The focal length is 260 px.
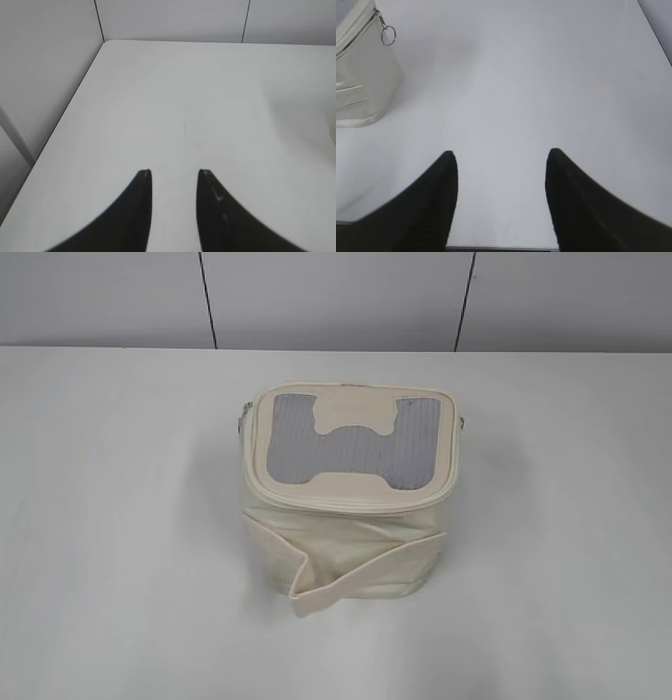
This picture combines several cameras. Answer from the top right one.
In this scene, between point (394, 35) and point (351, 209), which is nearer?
point (351, 209)

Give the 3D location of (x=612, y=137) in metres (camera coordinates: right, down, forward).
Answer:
(0.149, 0.029, 0.359)

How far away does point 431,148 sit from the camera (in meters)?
0.36

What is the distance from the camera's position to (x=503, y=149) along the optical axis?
1.156ft

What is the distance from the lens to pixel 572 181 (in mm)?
88

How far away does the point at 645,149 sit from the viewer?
13.64 inches

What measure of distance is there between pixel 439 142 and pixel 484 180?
88 millimetres

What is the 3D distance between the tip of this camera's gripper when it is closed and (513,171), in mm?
217

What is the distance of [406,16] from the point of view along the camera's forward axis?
54.8cm

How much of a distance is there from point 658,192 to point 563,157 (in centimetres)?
27.0

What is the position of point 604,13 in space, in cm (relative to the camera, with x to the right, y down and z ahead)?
(20.5, -21.4, 53.6)

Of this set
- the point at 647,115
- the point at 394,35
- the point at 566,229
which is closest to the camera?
the point at 566,229

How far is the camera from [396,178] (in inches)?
13.08

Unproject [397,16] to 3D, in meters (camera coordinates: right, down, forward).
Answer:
(-0.229, -0.212, 0.550)

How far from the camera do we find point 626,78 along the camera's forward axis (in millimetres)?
424

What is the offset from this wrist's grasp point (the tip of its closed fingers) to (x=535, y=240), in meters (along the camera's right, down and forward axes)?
(0.035, 0.110, 0.162)

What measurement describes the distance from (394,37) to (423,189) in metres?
0.49

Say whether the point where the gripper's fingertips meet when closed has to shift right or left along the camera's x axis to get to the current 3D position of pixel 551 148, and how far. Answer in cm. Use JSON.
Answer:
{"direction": "right", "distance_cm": 6.4}

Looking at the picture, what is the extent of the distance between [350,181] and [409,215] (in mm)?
318

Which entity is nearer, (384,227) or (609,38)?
(384,227)

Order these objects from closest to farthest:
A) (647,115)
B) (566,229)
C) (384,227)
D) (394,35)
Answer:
(384,227) < (566,229) < (647,115) < (394,35)

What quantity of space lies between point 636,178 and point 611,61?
8.45 inches

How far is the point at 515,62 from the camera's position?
17.95 inches

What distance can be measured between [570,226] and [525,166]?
25.1cm

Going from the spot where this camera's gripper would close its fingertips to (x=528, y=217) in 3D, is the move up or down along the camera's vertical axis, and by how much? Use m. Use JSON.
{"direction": "down", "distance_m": 0.092}

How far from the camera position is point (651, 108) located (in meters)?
0.39
